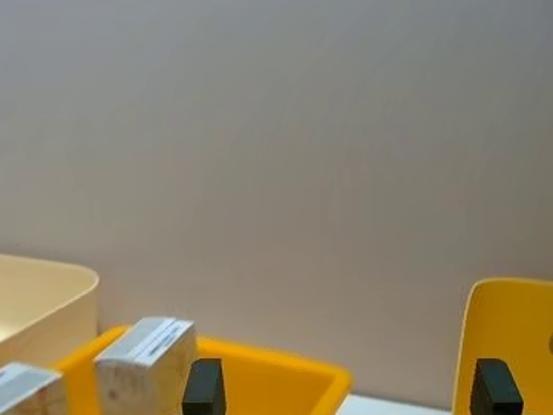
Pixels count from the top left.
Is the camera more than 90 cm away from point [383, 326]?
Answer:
No.
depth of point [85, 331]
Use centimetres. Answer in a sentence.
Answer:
In this image, the depth of point [85, 331] is roughly 48.9 cm.
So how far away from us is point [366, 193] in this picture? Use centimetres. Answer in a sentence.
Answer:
Judging by eye, point [366, 193] is 45.0 cm from the camera.
